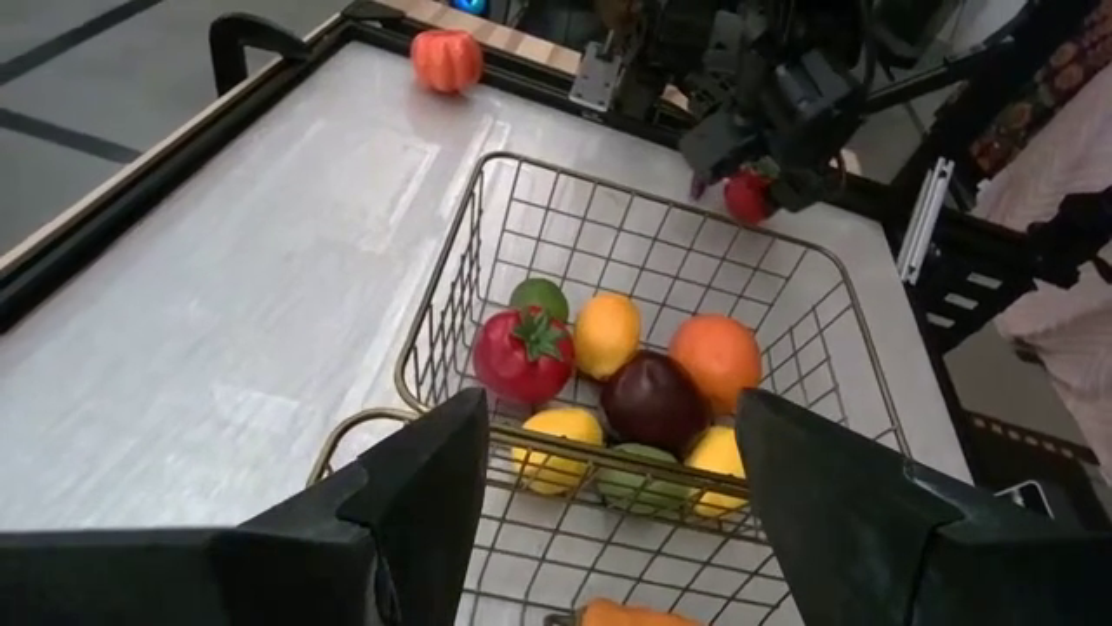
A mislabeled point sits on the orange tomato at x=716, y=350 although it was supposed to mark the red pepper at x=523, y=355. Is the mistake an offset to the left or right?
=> right
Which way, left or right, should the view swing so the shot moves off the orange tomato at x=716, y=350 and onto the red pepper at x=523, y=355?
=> left
